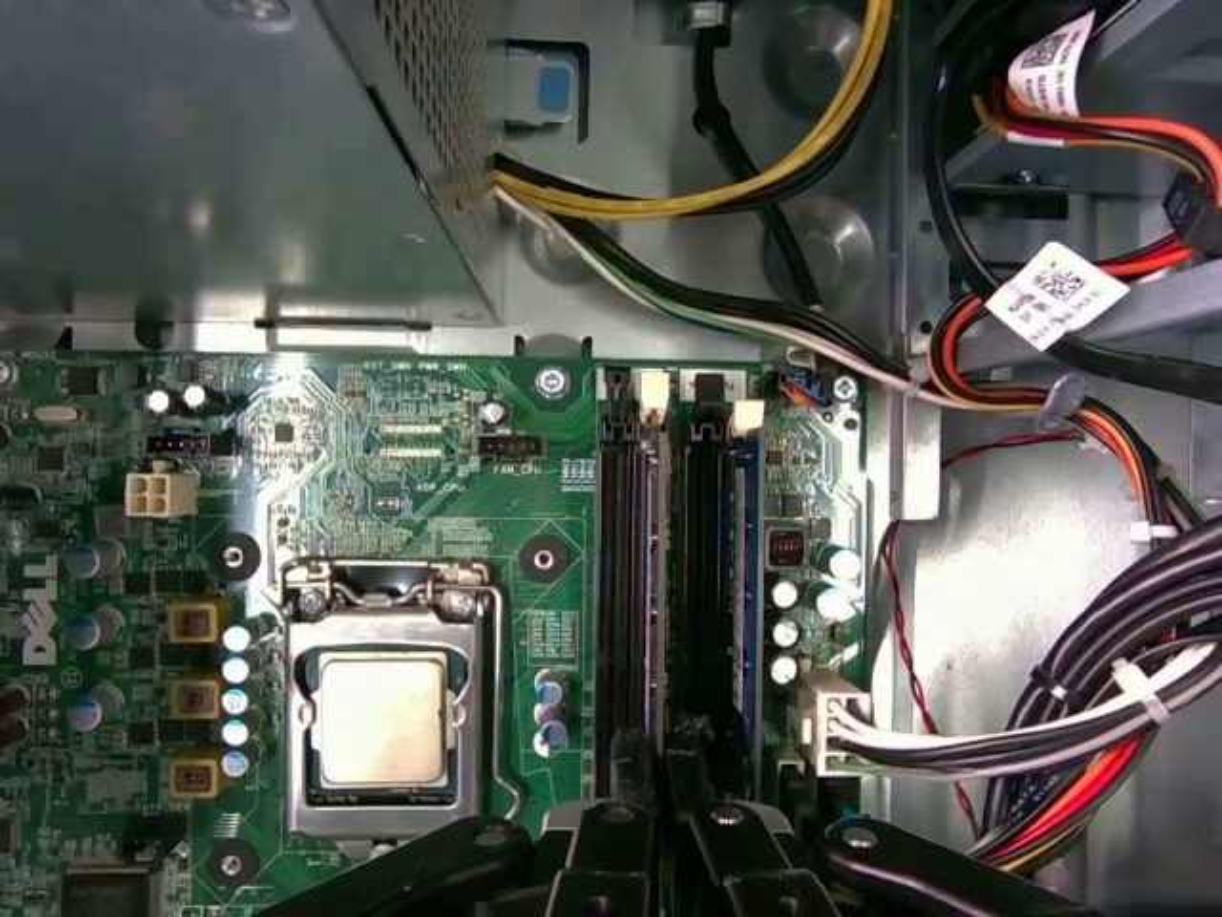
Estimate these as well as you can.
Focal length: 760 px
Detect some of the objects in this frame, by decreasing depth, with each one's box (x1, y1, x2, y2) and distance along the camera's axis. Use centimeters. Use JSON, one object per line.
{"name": "green motherboard", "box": [0, 352, 867, 917], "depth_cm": 18.2}
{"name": "white power connector", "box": [124, 472, 199, 520], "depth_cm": 16.9}
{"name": "white power connector", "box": [789, 669, 871, 778], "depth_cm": 16.6}
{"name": "black cable bundle", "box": [983, 520, 1222, 848], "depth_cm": 13.6}
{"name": "yellow black cable", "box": [495, 0, 894, 220], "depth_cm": 13.5}

